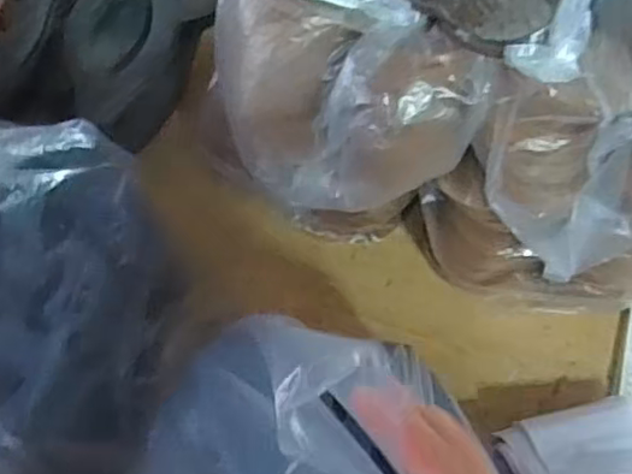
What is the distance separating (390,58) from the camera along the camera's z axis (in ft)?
1.44

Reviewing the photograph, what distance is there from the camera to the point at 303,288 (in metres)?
0.61

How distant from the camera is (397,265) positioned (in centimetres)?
62.4

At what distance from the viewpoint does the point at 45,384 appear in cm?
45.3

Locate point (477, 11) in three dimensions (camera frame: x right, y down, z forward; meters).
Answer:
(0.092, -0.128, 0.416)

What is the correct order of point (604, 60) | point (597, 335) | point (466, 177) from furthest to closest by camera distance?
1. point (597, 335)
2. point (466, 177)
3. point (604, 60)

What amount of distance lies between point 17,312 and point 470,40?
31.6cm

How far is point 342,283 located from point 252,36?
0.782 feet

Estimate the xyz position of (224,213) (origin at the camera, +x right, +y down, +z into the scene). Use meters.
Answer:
(-0.079, -0.021, 0.645)

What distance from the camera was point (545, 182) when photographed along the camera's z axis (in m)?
0.48

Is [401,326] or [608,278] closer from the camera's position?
[608,278]

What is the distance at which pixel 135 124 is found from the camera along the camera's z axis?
2.071 feet

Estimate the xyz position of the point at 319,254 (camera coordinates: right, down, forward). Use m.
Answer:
(0.003, 0.015, 0.631)

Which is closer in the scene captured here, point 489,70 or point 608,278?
point 489,70

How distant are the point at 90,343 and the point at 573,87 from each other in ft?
1.09

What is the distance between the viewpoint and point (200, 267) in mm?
608

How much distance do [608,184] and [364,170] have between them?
0.16 m

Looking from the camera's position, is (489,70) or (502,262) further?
(502,262)

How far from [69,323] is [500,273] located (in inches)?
12.11

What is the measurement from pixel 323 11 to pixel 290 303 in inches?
9.85

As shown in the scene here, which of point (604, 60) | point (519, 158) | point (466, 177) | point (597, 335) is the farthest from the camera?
point (597, 335)

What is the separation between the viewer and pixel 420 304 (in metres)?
0.61

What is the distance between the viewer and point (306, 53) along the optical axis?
1.467ft
